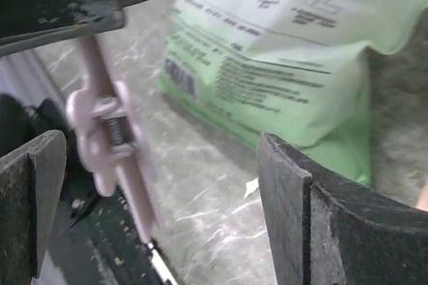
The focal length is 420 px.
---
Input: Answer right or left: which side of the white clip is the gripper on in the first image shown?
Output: right
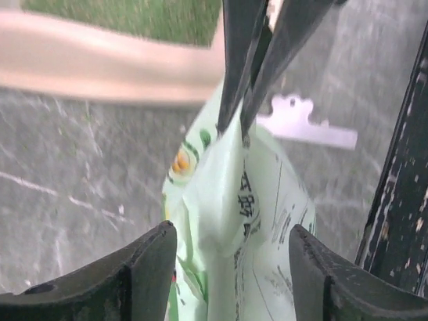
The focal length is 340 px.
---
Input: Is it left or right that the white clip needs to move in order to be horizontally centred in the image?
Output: left
